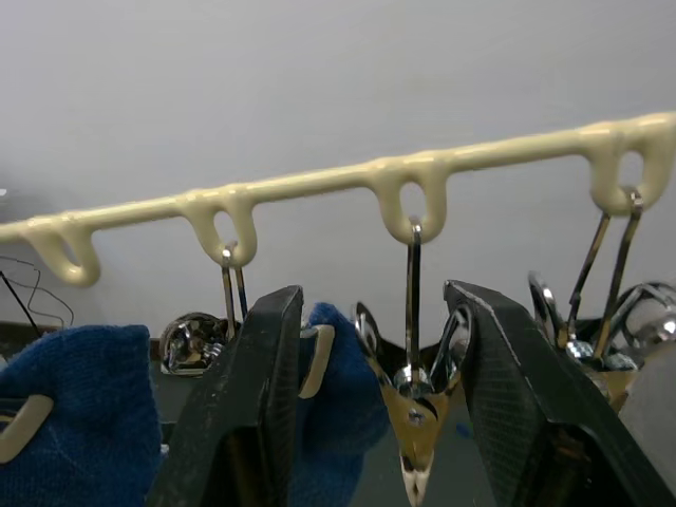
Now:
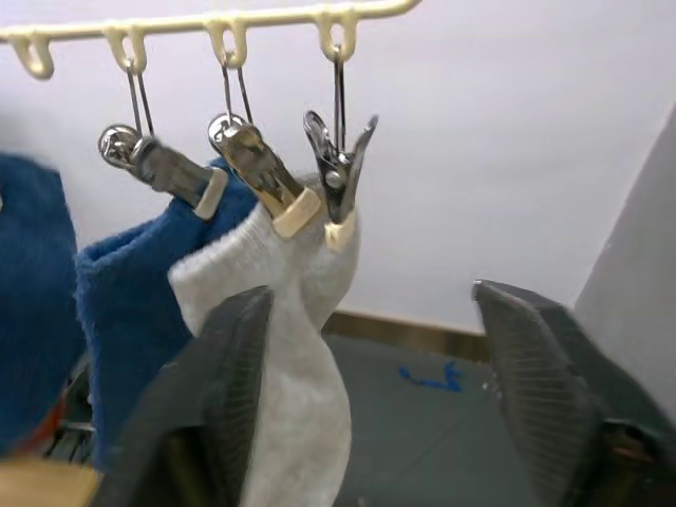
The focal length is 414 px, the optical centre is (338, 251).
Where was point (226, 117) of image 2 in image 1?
moved
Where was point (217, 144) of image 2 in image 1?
moved
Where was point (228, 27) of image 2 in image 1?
moved
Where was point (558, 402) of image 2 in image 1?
on the gripper
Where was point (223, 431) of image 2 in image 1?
on the gripper
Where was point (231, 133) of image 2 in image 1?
moved
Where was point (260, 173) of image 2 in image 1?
moved
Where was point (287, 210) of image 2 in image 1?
moved
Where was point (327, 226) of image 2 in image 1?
moved
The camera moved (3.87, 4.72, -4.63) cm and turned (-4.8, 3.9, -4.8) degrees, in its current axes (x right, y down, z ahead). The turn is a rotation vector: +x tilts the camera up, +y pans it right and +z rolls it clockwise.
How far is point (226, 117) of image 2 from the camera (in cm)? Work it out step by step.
Match in image 1: it moved, so can't triangulate
Estimated depth ≈ 16.5 cm
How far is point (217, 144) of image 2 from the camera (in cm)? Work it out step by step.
Match in image 1: it moved, so can't triangulate
Estimated depth ≈ 16.4 cm
